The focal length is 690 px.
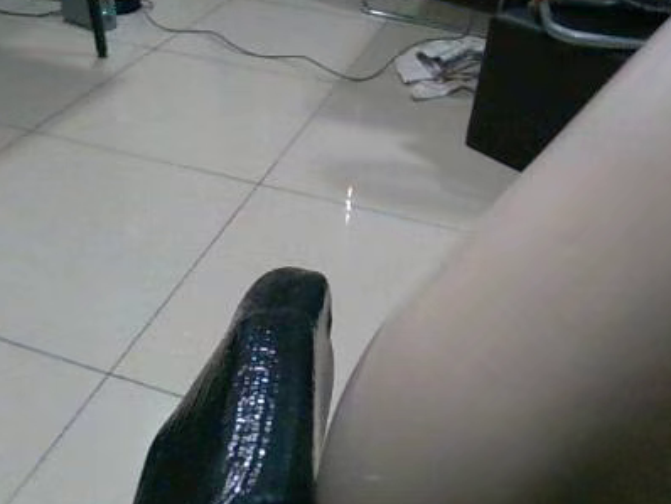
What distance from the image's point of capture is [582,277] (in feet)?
0.213

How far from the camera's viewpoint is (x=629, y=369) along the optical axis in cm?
6.6

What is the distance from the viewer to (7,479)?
2.706 ft

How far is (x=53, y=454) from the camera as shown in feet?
2.801

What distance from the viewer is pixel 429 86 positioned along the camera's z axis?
1.763 m

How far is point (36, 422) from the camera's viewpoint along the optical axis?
0.890 m

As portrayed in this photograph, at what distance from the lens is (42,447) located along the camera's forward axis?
33.92 inches

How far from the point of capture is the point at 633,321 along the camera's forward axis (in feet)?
0.211
